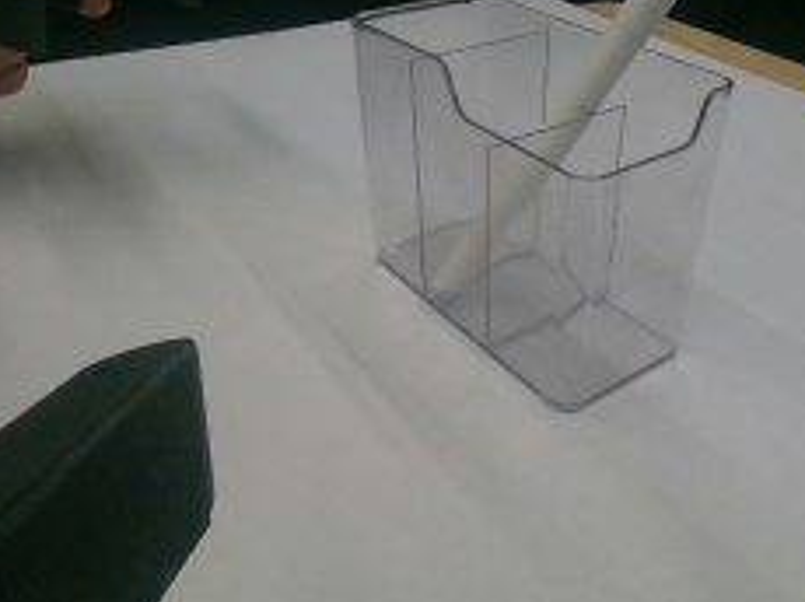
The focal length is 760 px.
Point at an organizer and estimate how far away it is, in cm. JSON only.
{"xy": [568, 306], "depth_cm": 23.0}
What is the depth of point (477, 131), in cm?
23.0
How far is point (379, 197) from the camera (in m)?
0.30
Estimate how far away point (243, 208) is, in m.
0.37
